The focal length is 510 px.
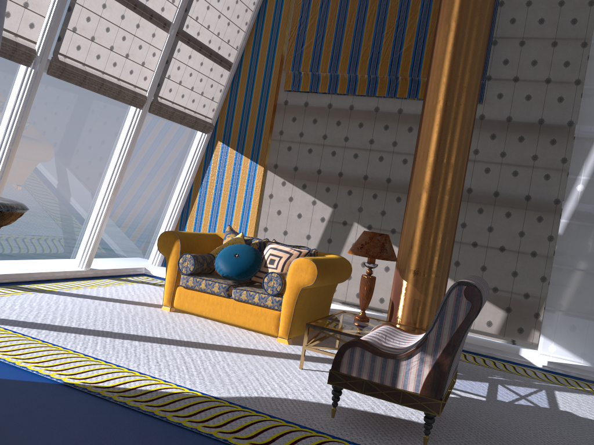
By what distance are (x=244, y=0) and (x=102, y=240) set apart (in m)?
25.4

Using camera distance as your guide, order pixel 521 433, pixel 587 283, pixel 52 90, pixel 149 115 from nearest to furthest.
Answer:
pixel 521 433, pixel 587 283, pixel 52 90, pixel 149 115

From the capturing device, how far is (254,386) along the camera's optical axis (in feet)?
11.4

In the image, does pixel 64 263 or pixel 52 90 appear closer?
pixel 64 263

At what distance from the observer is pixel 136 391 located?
3061mm

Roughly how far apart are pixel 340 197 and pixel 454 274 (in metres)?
1.76

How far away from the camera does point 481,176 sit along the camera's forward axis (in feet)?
20.4

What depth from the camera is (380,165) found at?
6.67 metres

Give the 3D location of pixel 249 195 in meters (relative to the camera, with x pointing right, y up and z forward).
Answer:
(-0.84, 0.46, 7.34)

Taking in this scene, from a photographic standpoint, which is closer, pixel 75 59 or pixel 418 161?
pixel 418 161

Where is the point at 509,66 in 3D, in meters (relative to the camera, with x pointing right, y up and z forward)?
(2.40, 1.93, 6.14)

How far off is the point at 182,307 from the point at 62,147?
24939 mm

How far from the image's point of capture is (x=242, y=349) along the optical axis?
4.33m

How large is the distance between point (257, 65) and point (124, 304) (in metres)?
3.93

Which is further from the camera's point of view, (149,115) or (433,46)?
(149,115)

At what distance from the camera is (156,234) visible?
32.1 meters

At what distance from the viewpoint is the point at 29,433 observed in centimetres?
240

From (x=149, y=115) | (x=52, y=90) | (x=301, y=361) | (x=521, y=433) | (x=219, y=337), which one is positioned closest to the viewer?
(x=521, y=433)

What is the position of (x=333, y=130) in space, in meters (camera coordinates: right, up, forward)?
(0.35, 1.31, 6.93)

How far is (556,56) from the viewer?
19.5ft

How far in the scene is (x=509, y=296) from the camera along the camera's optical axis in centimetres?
603

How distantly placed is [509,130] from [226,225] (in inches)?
157

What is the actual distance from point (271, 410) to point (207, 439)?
1.84ft
